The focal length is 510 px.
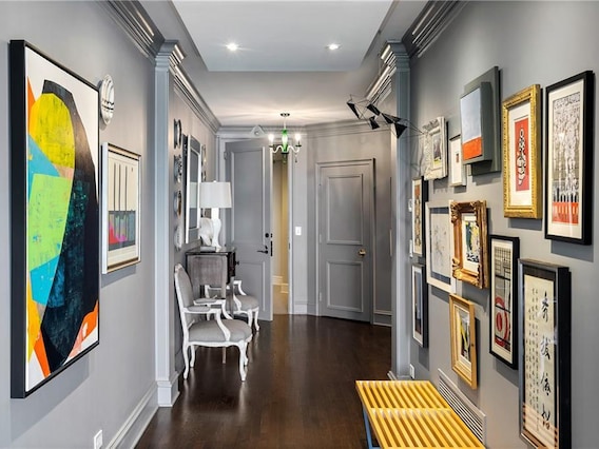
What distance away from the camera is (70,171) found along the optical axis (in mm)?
2056

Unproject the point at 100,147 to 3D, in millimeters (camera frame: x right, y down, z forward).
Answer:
(-979, -382, 2496)

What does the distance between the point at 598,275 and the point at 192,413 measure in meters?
2.83

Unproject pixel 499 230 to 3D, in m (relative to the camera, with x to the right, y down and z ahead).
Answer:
(0.86, 0.02, 2.23)

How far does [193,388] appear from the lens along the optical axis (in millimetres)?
4067

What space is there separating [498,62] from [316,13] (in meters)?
0.98

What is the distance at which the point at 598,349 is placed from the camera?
4.96 ft

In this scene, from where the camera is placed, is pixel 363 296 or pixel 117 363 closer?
pixel 117 363

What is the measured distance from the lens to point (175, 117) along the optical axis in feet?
13.2

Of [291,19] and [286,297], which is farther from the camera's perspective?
[286,297]

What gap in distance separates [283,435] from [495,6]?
8.61 ft

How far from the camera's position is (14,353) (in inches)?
65.7

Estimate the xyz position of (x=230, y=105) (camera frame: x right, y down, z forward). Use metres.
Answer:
(-0.79, -1.35, 5.81)

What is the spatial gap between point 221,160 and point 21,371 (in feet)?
18.2

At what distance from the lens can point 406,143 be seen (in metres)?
3.80

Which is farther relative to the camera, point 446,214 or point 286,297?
point 286,297

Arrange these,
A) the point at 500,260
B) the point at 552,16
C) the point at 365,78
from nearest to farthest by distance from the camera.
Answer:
the point at 552,16
the point at 500,260
the point at 365,78

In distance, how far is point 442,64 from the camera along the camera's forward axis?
3016mm

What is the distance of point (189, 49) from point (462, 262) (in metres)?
2.53

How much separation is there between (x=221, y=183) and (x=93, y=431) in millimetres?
2990

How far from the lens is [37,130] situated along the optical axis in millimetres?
1762

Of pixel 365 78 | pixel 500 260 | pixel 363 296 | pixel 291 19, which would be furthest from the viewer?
pixel 363 296

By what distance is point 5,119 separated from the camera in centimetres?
164
